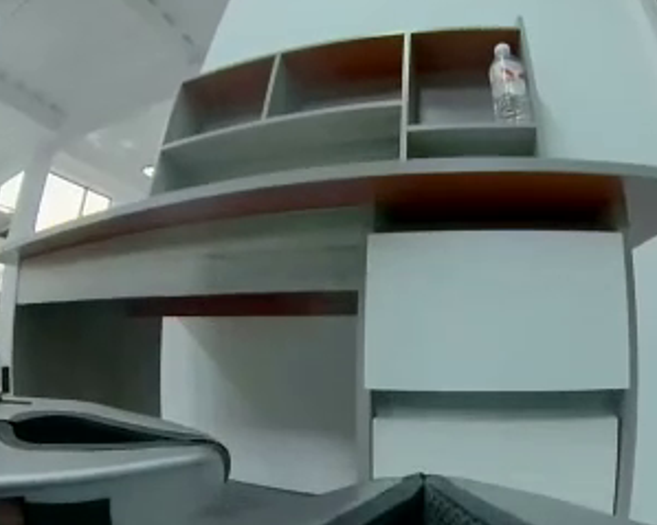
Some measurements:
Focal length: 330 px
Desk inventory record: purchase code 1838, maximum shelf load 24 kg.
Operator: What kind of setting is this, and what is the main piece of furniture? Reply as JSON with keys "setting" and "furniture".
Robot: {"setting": "indoor room with pale walls", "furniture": "desk with drawers and a shelf unit on top"}
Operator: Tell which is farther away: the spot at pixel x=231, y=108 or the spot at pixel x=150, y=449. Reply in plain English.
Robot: Of the two, the spot at pixel x=231, y=108 and the spot at pixel x=150, y=449, the farther is the spot at pixel x=231, y=108.
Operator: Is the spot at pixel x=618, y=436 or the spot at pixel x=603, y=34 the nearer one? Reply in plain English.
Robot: In this photo, of the spot at pixel x=618, y=436 and the spot at pixel x=603, y=34, the one closer to the camera is the spot at pixel x=618, y=436.
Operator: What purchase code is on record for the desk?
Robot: 1838
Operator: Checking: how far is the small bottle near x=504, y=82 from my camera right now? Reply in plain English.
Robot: Along the camera's viewing axis, the small bottle near x=504, y=82 is 57.3 cm out.
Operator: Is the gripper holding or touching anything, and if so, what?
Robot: Nothing that can be seen
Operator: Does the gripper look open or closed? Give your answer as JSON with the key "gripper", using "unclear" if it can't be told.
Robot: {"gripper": "unclear"}
